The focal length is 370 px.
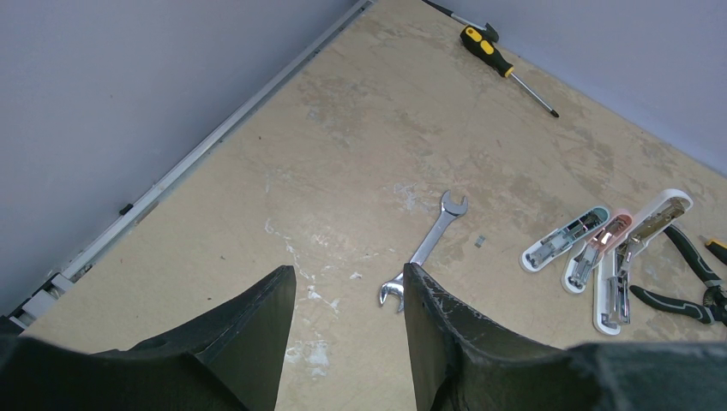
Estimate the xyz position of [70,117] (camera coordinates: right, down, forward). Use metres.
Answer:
(-0.250, -0.076, 0.305)

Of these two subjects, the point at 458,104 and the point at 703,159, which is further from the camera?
the point at 703,159

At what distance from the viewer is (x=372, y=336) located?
37.3cm

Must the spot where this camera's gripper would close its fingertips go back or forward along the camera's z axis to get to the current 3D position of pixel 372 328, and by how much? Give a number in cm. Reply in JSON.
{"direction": "forward", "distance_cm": 22.8}

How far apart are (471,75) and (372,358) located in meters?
0.43

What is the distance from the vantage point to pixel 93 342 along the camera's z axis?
32.6 cm

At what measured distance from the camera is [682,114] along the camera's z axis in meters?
0.56

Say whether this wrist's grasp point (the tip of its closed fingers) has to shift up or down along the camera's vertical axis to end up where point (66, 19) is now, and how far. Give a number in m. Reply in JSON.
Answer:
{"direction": "up", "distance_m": 0.161}

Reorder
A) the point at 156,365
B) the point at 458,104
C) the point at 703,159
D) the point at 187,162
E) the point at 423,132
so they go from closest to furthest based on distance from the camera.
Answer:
the point at 156,365
the point at 187,162
the point at 423,132
the point at 458,104
the point at 703,159

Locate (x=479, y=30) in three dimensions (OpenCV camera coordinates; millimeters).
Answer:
(171, -276, 565)

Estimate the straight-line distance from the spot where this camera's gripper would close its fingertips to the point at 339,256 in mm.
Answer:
256

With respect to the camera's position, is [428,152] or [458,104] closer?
[428,152]

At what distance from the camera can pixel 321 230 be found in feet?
1.34

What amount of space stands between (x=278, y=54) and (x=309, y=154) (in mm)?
179

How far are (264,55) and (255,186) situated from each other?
19.7 cm

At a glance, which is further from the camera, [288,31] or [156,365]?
[288,31]

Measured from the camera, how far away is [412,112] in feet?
1.66

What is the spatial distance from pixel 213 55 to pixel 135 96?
103 millimetres

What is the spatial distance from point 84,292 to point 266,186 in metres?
0.20

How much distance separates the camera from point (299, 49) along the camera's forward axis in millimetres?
547

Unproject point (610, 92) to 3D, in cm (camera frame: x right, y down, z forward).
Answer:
(39.0, -18.7, 58.8)

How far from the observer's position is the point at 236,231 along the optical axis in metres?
0.39

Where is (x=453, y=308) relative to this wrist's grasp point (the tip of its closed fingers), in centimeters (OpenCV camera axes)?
(3.0, 0.1, -5.3)

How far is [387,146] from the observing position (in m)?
0.47

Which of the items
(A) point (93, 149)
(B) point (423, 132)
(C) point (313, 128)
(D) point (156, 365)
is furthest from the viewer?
(B) point (423, 132)

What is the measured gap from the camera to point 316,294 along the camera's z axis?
14.95 inches

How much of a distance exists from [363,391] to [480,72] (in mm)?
477
